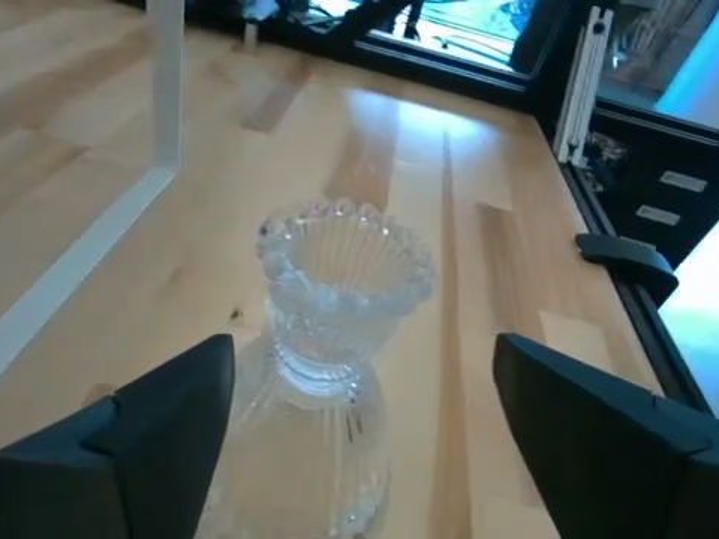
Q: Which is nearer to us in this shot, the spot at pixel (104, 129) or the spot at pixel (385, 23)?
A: spot at pixel (104, 129)
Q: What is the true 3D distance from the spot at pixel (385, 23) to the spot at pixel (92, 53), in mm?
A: 306
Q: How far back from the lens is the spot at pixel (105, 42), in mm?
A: 441
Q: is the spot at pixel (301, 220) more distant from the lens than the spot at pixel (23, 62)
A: No.
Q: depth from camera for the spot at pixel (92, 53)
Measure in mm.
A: 413
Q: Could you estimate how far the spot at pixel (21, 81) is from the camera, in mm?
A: 338
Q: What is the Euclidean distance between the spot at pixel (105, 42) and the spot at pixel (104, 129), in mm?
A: 187
